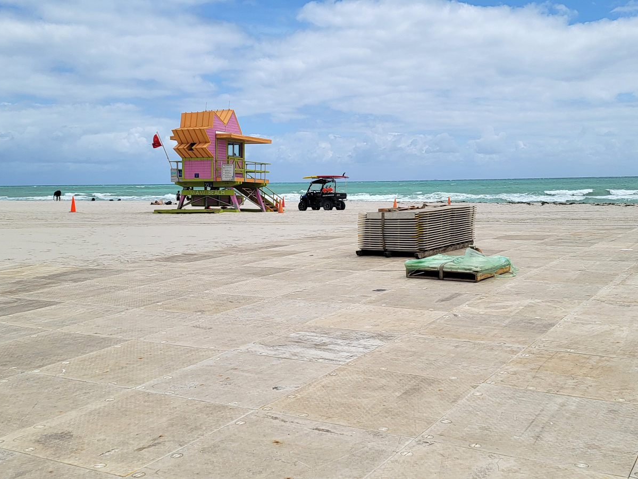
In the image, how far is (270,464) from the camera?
12.0 ft

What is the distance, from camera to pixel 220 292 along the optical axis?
926 centimetres

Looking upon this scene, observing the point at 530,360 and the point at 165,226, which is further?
the point at 165,226

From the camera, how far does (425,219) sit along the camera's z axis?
41.1 ft

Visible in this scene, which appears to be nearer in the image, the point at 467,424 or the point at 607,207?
the point at 467,424

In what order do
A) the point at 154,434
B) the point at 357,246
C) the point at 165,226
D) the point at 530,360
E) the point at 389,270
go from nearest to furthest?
1. the point at 154,434
2. the point at 530,360
3. the point at 389,270
4. the point at 357,246
5. the point at 165,226

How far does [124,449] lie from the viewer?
389 cm

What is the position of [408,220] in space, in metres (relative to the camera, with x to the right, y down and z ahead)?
(1.64, -0.35, 12.58)

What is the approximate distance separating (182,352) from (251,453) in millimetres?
2452

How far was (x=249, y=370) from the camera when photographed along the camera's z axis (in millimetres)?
5469

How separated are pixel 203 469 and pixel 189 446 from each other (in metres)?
0.34

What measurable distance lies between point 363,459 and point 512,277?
7.07 metres

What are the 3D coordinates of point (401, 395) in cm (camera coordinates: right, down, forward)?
(58, 108, 477)

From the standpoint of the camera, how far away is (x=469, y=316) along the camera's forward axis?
292 inches

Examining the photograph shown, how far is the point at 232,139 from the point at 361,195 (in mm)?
44288

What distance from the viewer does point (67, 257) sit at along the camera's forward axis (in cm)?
1365

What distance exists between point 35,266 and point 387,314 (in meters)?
7.38

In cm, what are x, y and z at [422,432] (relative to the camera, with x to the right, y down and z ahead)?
(62, 115, 407)

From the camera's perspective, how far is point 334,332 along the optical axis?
22.2 feet

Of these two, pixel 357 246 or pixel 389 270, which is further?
pixel 357 246

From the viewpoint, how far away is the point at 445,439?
3.95m

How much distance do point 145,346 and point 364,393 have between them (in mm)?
2426

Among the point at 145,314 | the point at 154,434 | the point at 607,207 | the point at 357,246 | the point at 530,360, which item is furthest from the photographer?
the point at 607,207
